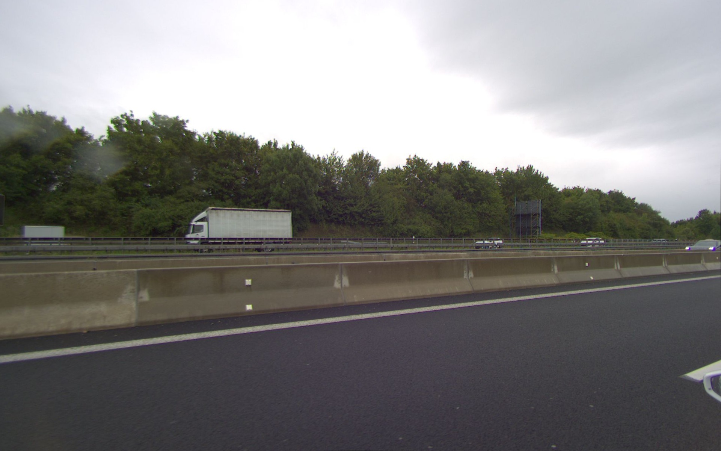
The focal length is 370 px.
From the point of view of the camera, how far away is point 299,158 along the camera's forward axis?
43.0 meters

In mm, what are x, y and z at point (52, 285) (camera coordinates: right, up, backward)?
(-4369, -775, -5199)

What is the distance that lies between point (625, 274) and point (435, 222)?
142 feet

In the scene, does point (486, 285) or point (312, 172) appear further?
point (312, 172)

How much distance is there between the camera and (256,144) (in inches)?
1886

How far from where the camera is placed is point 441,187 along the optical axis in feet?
197

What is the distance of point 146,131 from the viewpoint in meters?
41.7

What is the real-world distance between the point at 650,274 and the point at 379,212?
40077mm

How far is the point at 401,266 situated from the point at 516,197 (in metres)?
69.4

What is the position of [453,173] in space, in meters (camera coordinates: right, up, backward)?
(15.63, 9.08, -64.01)

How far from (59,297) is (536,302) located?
27.3 feet

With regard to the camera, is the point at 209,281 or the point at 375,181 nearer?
the point at 209,281

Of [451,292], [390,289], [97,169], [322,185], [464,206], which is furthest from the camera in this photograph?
[464,206]

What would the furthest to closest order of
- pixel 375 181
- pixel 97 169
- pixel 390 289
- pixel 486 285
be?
pixel 375 181
pixel 97 169
pixel 486 285
pixel 390 289

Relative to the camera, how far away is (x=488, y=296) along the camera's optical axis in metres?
8.28

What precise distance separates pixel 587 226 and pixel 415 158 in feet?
142

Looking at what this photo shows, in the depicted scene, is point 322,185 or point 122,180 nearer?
point 122,180

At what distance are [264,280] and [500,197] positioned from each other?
62.8 meters

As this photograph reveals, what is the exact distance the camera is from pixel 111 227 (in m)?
36.7

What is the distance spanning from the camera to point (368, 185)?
173ft

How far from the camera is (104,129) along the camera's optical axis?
126 ft

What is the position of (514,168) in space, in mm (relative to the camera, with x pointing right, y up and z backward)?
(29473, 11259, -72007)

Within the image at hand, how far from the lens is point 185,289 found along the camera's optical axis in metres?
6.04
